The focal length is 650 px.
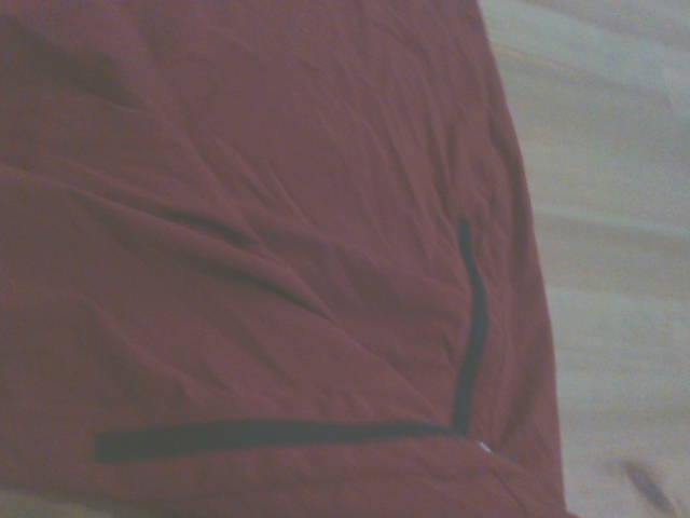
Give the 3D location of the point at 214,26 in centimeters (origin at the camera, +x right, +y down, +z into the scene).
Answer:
(-6.5, -12.2, 33.2)

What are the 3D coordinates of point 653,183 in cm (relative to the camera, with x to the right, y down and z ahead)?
(22.5, -6.0, 47.4)

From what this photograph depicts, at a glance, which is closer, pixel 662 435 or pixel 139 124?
pixel 139 124

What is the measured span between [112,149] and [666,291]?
1.189ft

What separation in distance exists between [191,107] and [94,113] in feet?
0.153

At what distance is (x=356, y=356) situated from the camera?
307mm

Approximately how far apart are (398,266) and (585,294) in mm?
139

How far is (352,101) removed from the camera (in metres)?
0.363

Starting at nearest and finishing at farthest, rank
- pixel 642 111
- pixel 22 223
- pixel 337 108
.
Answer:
pixel 22 223, pixel 337 108, pixel 642 111

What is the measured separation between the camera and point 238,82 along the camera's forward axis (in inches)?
13.02

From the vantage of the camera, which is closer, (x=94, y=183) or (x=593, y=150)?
(x=94, y=183)

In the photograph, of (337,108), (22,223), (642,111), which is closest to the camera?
(22,223)

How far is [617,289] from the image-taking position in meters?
0.421

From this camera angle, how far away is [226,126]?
320mm

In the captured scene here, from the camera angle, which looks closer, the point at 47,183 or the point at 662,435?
the point at 47,183

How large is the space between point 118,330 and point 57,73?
117mm

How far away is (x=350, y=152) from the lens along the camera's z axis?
0.352 meters

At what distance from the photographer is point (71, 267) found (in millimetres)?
262

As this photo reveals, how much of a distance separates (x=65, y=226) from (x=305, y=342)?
112 mm

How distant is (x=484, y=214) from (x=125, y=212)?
0.674 feet

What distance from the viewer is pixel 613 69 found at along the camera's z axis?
49.5 centimetres

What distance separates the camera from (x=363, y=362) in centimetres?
30.9

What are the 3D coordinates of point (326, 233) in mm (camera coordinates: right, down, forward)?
(-8, -17, 325)
